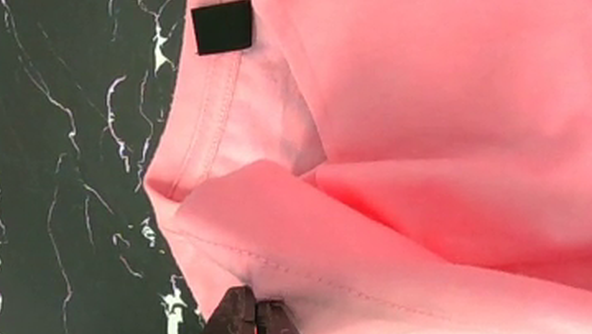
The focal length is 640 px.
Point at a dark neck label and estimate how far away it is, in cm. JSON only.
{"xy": [221, 27], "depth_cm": 21.3}
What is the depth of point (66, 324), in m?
0.327
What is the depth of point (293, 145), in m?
0.223
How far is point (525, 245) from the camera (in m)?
0.196
